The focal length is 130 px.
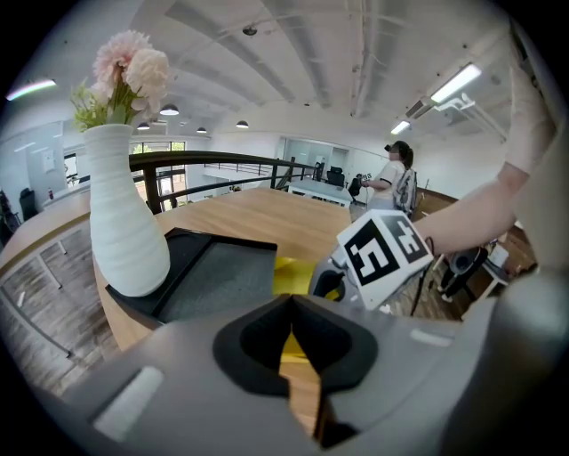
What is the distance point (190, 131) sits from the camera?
5143 millimetres

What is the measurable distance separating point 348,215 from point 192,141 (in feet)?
28.536

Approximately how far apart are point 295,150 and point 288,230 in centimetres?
600.0

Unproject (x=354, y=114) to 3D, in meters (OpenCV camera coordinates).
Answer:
(2.492, -4.165, 3.778)

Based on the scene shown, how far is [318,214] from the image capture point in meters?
0.782

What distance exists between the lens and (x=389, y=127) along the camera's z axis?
370.9 centimetres

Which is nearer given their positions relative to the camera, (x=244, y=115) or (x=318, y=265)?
(x=318, y=265)

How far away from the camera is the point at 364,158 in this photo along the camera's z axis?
459.2cm

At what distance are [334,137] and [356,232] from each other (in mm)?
5983

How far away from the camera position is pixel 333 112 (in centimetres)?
415.5

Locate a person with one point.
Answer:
[398,175]

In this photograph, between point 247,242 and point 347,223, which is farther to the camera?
point 347,223

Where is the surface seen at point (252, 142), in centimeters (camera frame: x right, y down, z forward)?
(-159.7, -393.8, 550.1)

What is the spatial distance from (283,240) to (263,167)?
618.9 centimetres

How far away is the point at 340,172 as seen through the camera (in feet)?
10.318

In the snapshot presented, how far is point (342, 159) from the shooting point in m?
5.080

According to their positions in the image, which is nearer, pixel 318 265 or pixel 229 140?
pixel 318 265

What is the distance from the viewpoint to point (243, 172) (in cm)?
645.8
